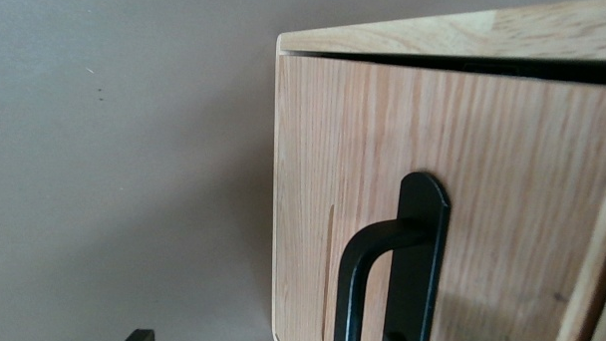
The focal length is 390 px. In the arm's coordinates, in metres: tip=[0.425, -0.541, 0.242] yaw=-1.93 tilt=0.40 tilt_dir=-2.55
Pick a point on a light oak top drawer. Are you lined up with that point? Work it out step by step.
Light oak top drawer: pixel (501, 219)
Going straight down, the gripper lands at: (200, 160)
Error right in the image ≈ 0.063 m
Error up in the image ≈ 0.058 m, ignoring height (the point only appears below the landing spot because of the viewpoint)
Image right, in the arm's axes = (cos(yaw), sin(yaw)) = (cos(-1.93), sin(-1.93)) = (-0.352, -0.936)
Image up, in the arm's axes = (-sin(yaw), cos(yaw)) = (0.936, -0.352)
Move = error right · image right + error up · image up = 0.063 · (-0.352, -0.936) + 0.058 · (0.936, -0.352) = (0.032, -0.079) m
Target = tip + move = (0.425, -0.541) + (0.032, -0.079) = (0.457, -0.620) m
Length of the move = √(0.032² + (-0.079)²) = 0.085 m
Lined up (within 0.02 m)? 0.085 ≥ 0.02, so no
